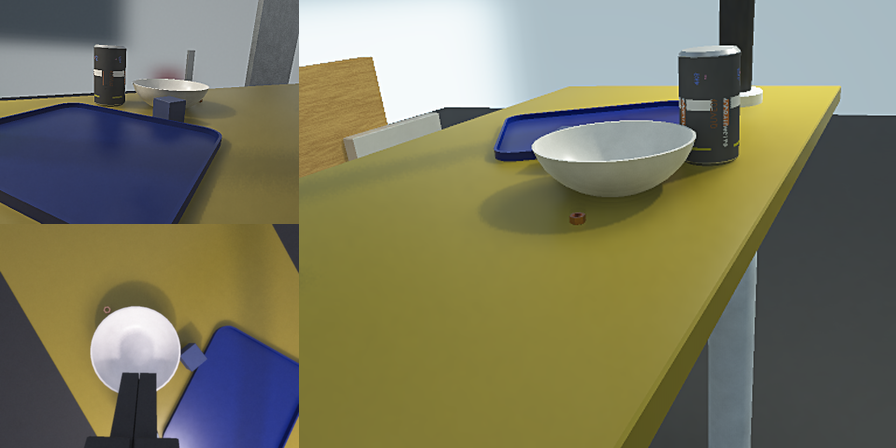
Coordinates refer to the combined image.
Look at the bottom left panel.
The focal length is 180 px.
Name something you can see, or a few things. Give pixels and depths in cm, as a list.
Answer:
- cube (191, 356): 34.9 cm
- tray (238, 396): 39.3 cm
- nut (105, 309): 37.0 cm
- bowl (135, 346): 37.5 cm

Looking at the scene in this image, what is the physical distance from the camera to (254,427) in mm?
395

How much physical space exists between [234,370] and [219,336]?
0.081m

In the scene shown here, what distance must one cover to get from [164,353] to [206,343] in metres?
0.099

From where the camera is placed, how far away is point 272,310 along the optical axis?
1.340ft

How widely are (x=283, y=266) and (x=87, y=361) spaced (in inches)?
19.13

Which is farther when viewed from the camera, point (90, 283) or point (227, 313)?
point (227, 313)

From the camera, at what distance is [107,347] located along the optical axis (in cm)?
35.8

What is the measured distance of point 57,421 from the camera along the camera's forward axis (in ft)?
3.963

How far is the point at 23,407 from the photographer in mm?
1191

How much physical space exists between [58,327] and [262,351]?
0.441 m

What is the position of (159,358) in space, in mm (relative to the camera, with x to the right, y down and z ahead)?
(20, 48, 373)

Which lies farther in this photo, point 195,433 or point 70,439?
point 70,439

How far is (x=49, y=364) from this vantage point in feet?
3.977

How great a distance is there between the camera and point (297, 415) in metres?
0.395

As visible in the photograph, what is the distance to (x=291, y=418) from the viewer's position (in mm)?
403

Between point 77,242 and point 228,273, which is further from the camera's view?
point 228,273

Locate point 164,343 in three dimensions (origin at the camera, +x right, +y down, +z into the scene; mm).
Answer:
(30, 15, 368)
